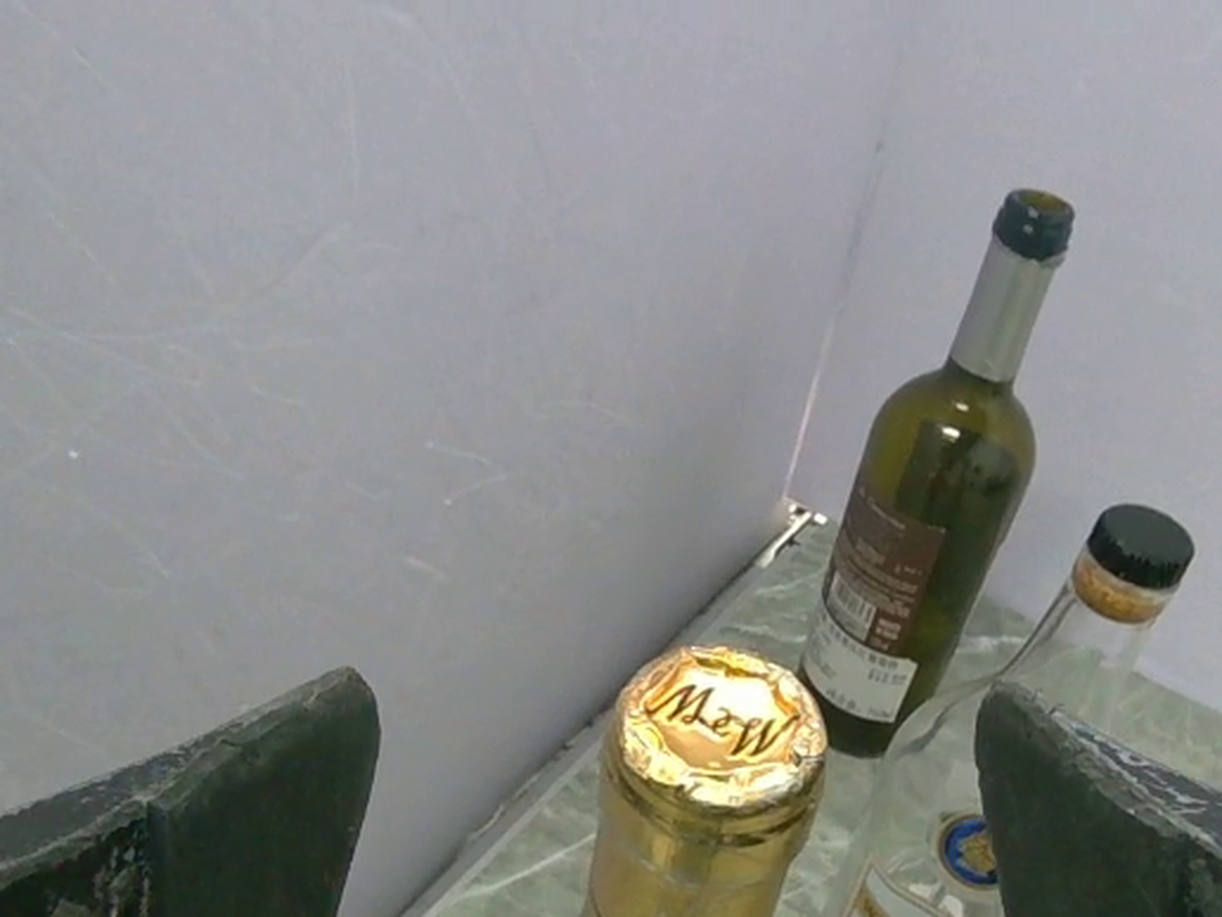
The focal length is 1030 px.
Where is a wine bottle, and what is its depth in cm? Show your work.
Position in the image: (950, 449)
Opposite edges: (864, 446), (1020, 497)
Span in pixels = sqrt((1020 - 864)^2 + (497 - 446)^2) = 164 px
True span ≈ 7.1 cm
Depth = focal length * true span / span in pixels = 1030 * 7.1 / 164 = 44.6 cm
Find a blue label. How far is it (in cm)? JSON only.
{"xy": [965, 851], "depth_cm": 34.6}
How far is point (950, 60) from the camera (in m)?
0.536
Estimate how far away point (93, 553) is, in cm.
24.1
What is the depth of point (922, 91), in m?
0.551
